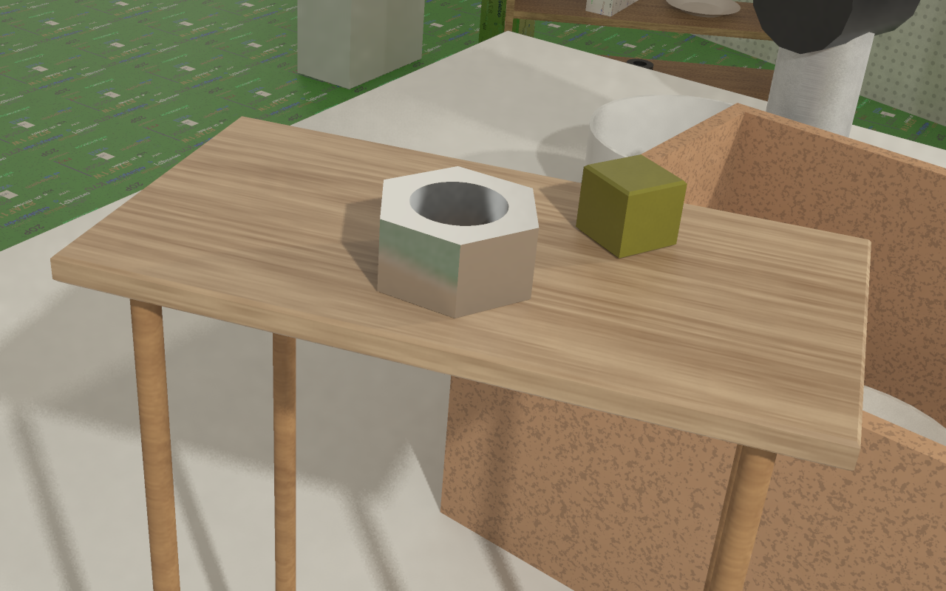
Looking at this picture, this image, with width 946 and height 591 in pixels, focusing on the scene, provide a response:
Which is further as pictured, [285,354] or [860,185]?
[860,185]

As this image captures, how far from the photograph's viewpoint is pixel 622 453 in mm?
584

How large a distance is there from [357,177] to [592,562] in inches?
13.14

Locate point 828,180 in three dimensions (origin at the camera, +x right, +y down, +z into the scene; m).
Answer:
(0.230, -0.074, 0.780)

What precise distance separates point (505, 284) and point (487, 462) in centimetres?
36.4

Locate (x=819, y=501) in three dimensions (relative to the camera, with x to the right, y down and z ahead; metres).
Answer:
(0.150, 0.090, 0.523)

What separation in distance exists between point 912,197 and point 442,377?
320 mm

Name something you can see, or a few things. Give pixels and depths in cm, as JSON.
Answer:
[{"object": "nut", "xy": [456, 253], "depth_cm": 28.3}]

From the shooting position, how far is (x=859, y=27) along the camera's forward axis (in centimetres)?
96.0

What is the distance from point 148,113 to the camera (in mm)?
3196

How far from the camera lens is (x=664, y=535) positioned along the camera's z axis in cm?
58.6

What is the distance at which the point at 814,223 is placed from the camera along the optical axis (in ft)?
2.614

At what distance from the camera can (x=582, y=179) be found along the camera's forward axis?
330mm

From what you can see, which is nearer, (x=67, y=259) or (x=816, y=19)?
(x=67, y=259)

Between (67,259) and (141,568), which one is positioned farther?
(141,568)

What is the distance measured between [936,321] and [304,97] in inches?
109.41

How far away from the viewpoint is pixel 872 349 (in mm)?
804

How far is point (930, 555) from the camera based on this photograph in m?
0.498
